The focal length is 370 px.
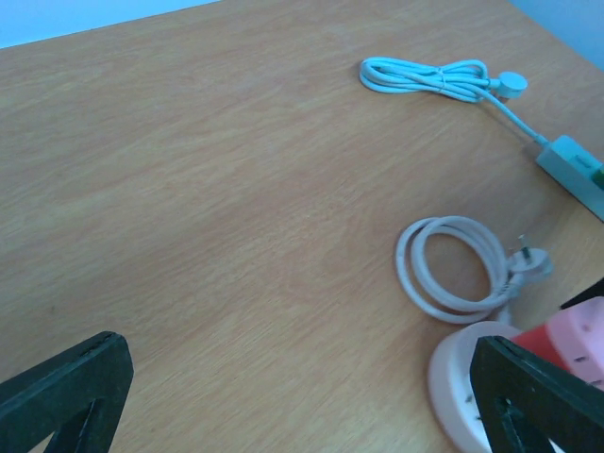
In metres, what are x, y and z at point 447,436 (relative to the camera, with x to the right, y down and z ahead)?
(0.110, 0.157, 0.269)

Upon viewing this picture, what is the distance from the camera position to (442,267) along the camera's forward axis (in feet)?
1.122

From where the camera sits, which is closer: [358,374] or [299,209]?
[358,374]

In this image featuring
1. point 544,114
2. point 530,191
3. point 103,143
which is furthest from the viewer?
point 544,114

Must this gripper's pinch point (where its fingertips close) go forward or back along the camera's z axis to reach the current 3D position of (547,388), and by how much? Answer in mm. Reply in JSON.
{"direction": "back", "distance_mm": 30}

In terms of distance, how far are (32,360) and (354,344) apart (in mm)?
222

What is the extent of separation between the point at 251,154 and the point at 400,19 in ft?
1.179

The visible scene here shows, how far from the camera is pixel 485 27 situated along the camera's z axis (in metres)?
0.590

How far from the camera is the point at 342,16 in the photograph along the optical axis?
1.684 feet

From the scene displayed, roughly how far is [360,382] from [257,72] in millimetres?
338

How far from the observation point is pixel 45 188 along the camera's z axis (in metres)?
0.296

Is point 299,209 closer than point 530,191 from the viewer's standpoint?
Yes

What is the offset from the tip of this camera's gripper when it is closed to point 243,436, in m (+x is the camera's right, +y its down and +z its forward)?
(-0.037, 0.106, 0.146)

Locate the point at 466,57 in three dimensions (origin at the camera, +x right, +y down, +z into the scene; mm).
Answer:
(244, -243, 533)

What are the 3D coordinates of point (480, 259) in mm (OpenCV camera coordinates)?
(176, 34, 356)

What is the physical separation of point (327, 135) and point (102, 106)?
22.3 centimetres

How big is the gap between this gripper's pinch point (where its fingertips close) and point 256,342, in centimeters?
18.9

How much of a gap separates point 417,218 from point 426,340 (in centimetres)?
11.9

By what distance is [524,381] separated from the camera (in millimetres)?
72

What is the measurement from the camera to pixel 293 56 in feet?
1.469

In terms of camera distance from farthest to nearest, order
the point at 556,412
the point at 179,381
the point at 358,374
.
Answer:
the point at 358,374
the point at 179,381
the point at 556,412

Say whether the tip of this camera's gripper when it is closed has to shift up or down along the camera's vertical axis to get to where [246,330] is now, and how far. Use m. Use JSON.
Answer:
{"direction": "down", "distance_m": 0.046}

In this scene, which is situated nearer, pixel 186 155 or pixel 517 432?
pixel 517 432

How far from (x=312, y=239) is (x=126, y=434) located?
0.195 m

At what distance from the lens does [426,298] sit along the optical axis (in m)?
0.322

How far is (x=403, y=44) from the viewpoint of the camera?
511mm

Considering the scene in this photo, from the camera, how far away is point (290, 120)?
39.3cm
